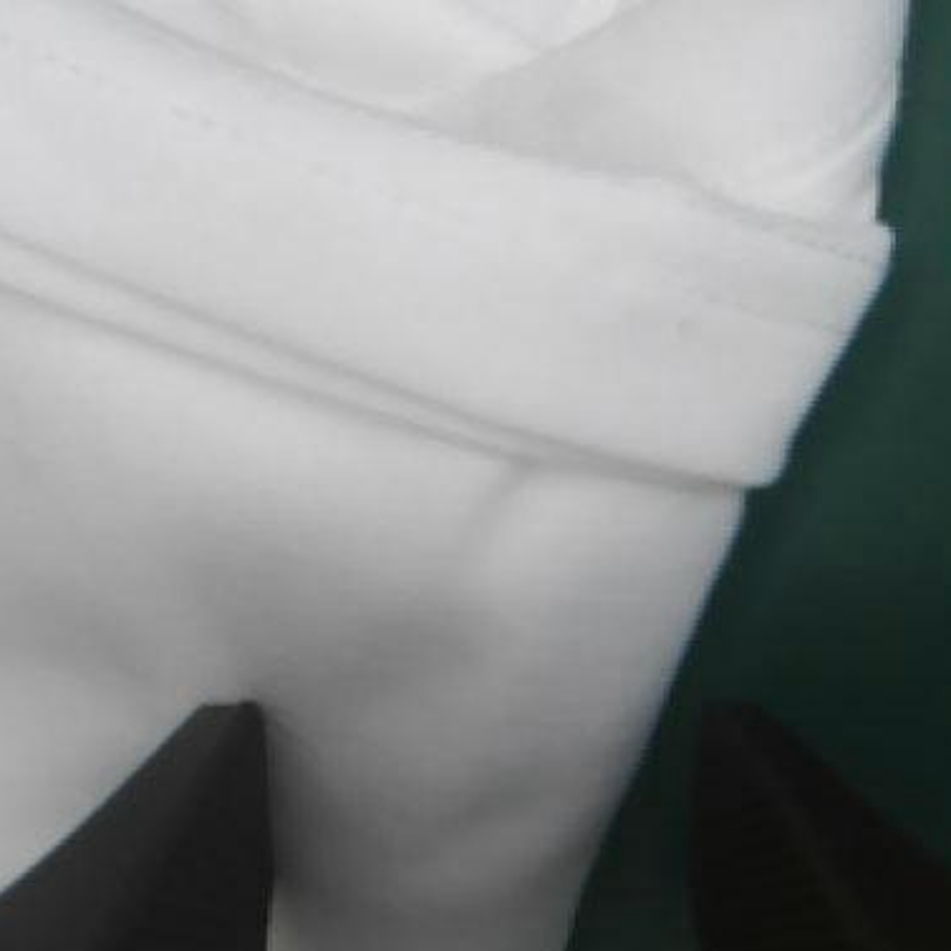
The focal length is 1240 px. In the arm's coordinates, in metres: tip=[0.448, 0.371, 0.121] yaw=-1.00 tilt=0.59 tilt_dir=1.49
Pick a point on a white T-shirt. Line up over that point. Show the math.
White T-shirt: pixel (303, 316)
Going straight down, the gripper lands at: (470, 792)
Error right in the picture ~ -0.009 m
Error up in the picture ~ 0.045 m
Picture right, in the arm's axes = (cos(yaw), sin(yaw)) = (cos(-1.00), sin(-1.00)) = (0.540, -0.841)
Picture up, in the arm's axes = (-sin(yaw), cos(yaw)) = (0.841, 0.540)
Move = error right * picture right + error up * picture up = -0.009 * (0.540, -0.841) + 0.045 * (0.841, 0.540) = (0.033, 0.032) m
New position = tip + move = (0.448, 0.371) + (0.033, 0.032) = (0.481, 0.403) m
Distance to move = sqrt(0.033**2 + 0.032**2) = 0.046 m
Lined up before moving (within 0.02 m)? 0.046 >= 0.02, so no
